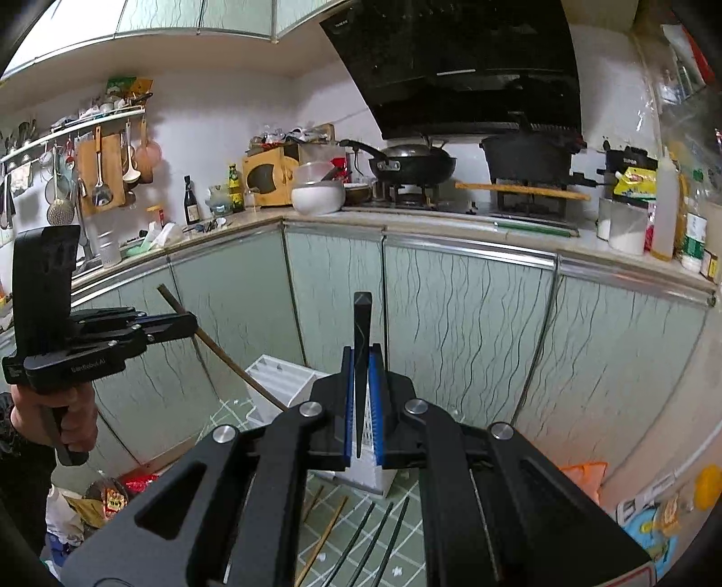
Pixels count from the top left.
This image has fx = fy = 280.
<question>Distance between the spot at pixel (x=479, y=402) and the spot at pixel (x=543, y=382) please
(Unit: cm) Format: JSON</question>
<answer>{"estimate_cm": 21.6}</answer>
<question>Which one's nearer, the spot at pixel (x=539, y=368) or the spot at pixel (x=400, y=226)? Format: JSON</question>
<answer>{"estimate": "spot at pixel (x=539, y=368)"}</answer>
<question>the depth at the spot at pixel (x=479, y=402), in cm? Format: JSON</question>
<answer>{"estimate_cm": 69.8}</answer>
